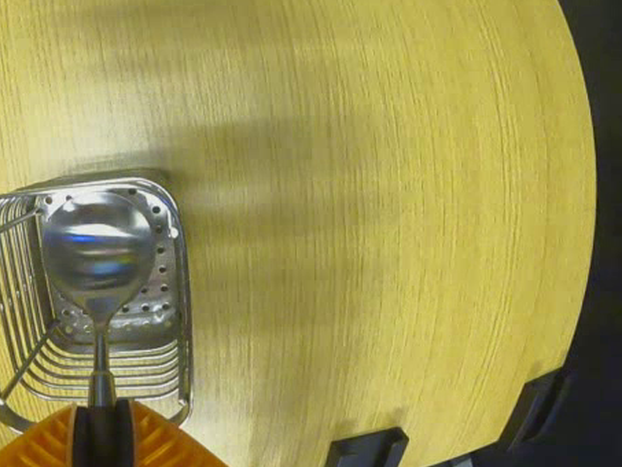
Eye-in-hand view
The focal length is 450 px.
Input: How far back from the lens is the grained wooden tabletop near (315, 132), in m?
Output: That's 0.237 meters.
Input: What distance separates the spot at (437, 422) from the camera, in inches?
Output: Approximately 11.4 inches.
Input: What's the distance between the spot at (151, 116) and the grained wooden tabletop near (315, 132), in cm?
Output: The distance is about 8.6 centimeters.
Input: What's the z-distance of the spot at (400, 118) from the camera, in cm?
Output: 25.0 centimeters, roughly.
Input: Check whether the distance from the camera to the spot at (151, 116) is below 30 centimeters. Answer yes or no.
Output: yes
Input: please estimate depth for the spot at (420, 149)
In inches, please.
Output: About 10.1 inches.
